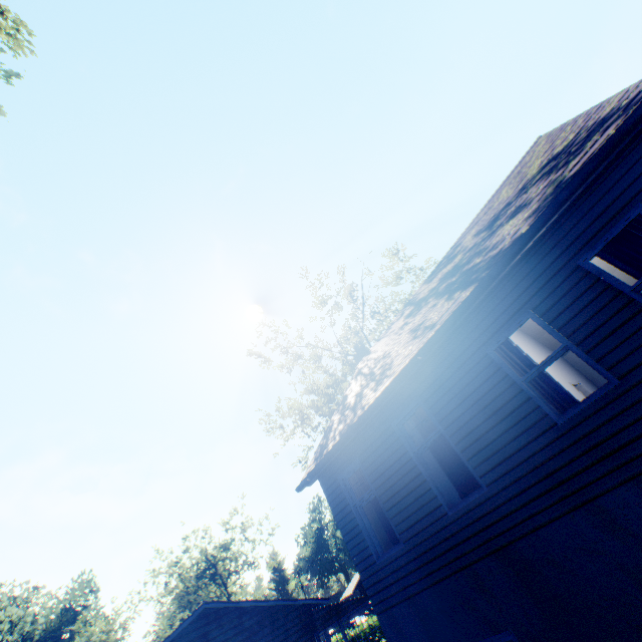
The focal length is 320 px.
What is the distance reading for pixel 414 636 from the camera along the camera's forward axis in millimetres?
6609

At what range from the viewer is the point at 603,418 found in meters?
4.67

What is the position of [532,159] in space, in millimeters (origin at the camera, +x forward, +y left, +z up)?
(8945, -5884, 4487)

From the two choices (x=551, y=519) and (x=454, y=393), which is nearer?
(x=551, y=519)

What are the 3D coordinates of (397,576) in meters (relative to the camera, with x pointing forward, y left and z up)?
(7.04, -1.68, -5.60)

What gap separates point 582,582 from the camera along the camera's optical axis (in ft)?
15.4

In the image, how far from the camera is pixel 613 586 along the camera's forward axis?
14.5 ft

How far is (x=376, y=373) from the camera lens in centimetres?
959

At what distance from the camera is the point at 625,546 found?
172 inches

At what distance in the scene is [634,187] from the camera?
4.64 m

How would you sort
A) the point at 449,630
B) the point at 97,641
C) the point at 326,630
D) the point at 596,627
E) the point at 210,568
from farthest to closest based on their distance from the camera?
1. the point at 97,641
2. the point at 210,568
3. the point at 326,630
4. the point at 449,630
5. the point at 596,627

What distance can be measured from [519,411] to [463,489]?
221cm

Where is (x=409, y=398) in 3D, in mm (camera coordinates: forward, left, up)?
(7215, -1995, -1747)

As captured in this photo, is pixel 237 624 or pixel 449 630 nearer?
pixel 449 630

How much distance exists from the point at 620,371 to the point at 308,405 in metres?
20.5

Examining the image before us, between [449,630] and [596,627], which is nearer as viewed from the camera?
[596,627]

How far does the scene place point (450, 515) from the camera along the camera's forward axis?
20.5 ft

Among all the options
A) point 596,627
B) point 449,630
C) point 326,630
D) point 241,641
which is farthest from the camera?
point 326,630

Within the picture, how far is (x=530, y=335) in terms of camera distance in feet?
43.5

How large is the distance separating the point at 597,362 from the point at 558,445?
4.67 ft

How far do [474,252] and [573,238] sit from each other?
288cm

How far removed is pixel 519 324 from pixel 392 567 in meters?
5.95

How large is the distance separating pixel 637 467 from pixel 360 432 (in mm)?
5124
